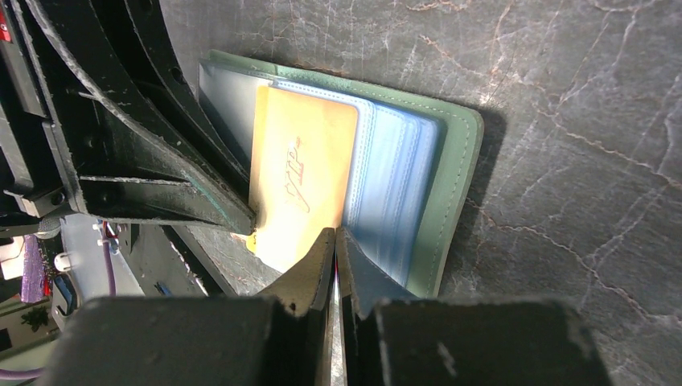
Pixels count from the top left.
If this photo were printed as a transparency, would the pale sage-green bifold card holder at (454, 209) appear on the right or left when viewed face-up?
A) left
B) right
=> B) right
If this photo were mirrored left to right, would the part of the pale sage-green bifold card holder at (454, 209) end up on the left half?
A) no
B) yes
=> B) yes
